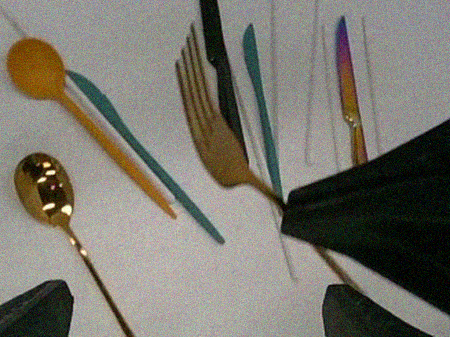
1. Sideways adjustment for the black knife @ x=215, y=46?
0.3 cm to the right.
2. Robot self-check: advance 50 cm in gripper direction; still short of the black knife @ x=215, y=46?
No.
